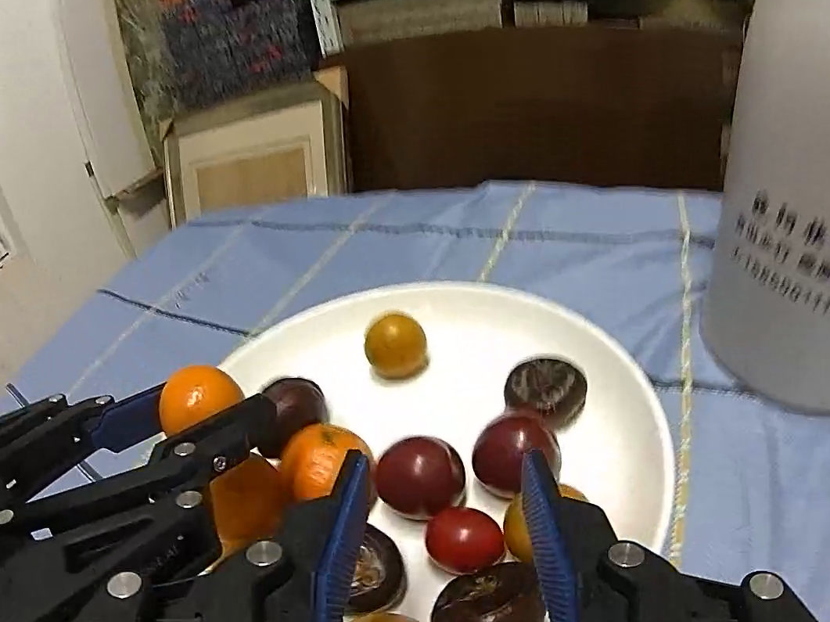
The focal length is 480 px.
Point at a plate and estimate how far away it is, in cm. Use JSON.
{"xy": [481, 328], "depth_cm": 29.5}
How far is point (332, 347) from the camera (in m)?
0.30
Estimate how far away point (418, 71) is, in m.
0.94
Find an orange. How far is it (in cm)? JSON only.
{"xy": [194, 393], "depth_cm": 15.9}
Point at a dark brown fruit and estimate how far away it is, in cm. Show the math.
Position in the image: (546, 386)
Opposite edges: (511, 371), (582, 406)
Apparent span = √((582 - 511)² + (406 - 371)²) = 79 px
True span ≈ 4.1 cm
Depth = focal length × true span / apparent span = 480 × 4.1 / 79 = 24.9 cm
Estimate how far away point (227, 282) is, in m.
0.44
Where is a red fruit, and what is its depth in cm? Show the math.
Position in the image: (512, 435)
Opposite edges: (474, 473), (552, 433)
Apparent span = √((552 - 474)² + (473 - 433)²) = 88 px
True span ≈ 3.8 cm
Depth = focal length × true span / apparent span = 480 × 3.8 / 88 = 20.7 cm
